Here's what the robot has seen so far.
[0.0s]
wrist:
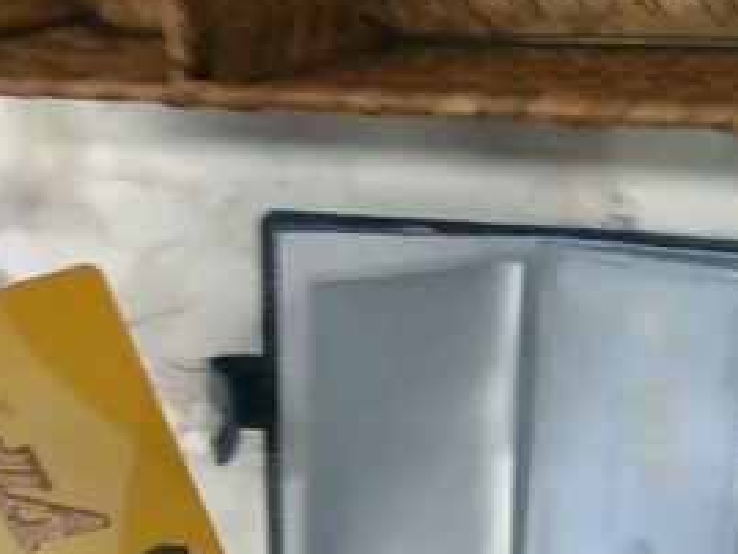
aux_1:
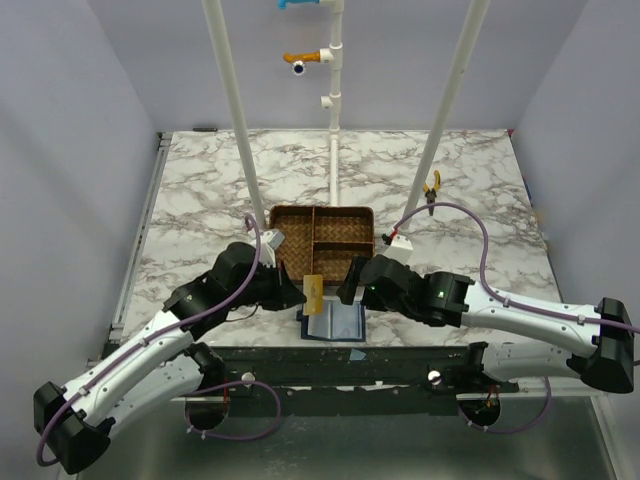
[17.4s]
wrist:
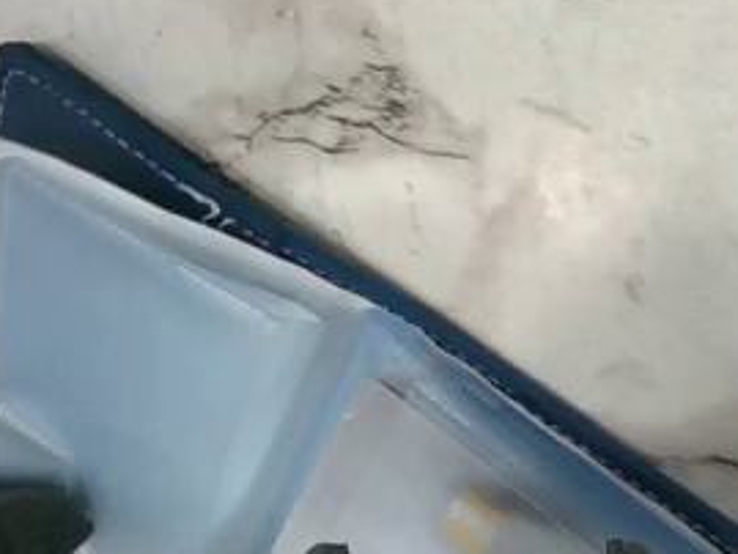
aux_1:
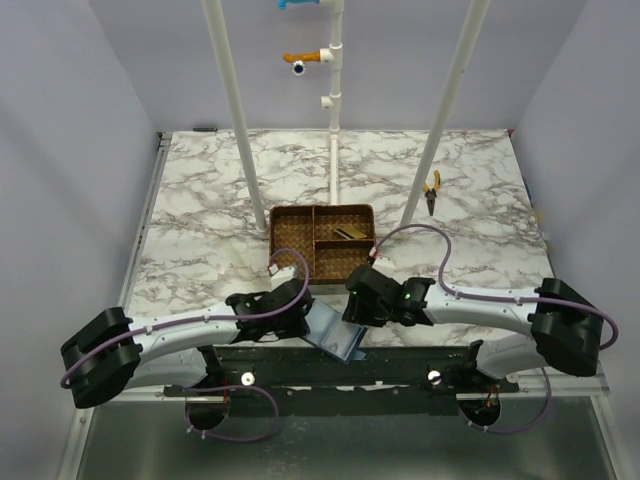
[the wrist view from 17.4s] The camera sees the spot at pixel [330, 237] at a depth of 0.175 meters.
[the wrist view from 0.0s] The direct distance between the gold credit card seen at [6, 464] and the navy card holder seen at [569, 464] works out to 0.129 meters.
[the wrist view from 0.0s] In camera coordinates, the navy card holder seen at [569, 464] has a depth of 0.258 meters.
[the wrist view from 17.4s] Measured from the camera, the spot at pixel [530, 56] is 0.148 meters away.
